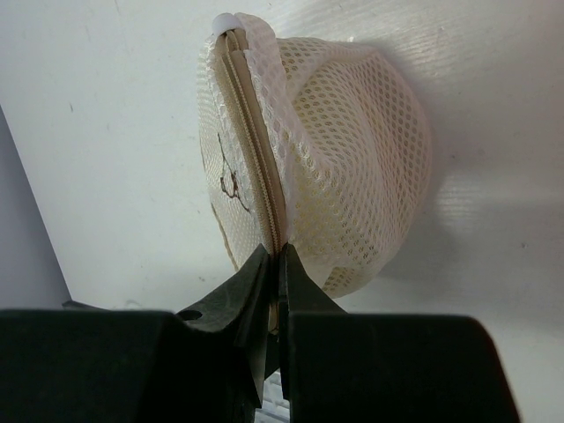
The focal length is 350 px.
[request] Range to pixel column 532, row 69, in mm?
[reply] Around 181 mm.
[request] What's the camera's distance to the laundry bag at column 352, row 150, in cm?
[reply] The laundry bag at column 352, row 150 sits about 15.5 cm away.
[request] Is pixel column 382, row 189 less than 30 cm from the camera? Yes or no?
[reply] yes
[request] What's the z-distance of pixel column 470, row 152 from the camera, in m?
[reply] About 0.209 m from the camera.
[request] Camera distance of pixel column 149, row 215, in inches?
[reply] I'd estimate 16.5 in.
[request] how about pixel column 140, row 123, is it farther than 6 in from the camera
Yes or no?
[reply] yes
